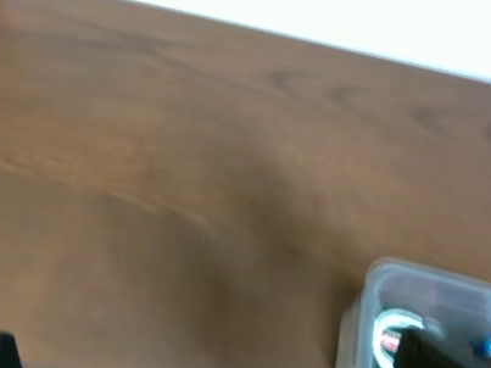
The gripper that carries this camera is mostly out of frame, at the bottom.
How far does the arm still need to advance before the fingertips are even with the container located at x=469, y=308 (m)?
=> I'd say 0.185 m.
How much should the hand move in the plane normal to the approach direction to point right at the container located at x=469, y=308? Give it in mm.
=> The sideways and vertical offset from the gripper's axis to the container located at x=469, y=308 is 225 mm right and 144 mm down.
